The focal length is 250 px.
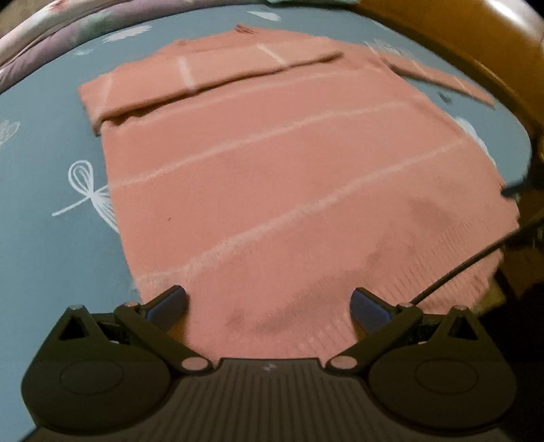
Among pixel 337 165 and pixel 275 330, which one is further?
pixel 337 165

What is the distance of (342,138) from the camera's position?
0.750 feet

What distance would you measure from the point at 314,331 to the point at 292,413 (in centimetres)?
10.3

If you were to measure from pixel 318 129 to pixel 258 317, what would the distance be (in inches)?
7.21

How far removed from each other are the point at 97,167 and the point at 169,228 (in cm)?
11.6

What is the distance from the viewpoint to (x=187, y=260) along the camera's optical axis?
0.15 m

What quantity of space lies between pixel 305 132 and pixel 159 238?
16.2 cm

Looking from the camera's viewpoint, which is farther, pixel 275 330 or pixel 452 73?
pixel 452 73

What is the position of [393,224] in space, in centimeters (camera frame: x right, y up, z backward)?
(9.9, 0.4, -18.5)

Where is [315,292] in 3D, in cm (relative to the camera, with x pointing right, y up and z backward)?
(2.9, -4.0, -15.3)

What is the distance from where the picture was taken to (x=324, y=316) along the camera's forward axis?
0.15m

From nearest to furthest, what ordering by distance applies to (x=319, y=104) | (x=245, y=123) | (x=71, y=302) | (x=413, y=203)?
(x=71, y=302) < (x=413, y=203) < (x=245, y=123) < (x=319, y=104)

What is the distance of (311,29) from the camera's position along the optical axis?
0.48 meters

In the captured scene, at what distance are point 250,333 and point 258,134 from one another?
0.17 meters

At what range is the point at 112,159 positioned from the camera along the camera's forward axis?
0.633 ft

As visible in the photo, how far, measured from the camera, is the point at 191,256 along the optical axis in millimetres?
156

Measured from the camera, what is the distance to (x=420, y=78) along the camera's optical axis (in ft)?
1.25

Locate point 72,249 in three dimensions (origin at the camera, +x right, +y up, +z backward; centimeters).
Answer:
(-15.4, -1.5, -15.4)

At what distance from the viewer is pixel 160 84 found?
255mm

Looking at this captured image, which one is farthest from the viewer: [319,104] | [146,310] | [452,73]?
[452,73]

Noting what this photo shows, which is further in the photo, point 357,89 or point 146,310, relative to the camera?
point 357,89

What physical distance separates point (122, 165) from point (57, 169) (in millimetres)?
96

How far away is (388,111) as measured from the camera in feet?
0.90
